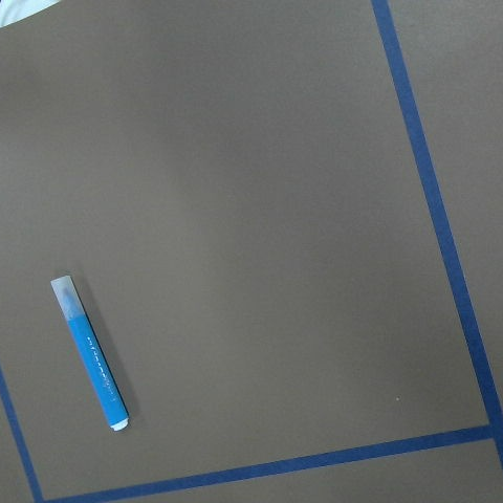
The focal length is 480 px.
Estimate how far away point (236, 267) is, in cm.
36.8
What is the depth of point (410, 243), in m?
0.335
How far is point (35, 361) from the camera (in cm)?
42.0
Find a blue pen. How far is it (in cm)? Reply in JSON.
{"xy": [115, 414], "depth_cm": 39.2}
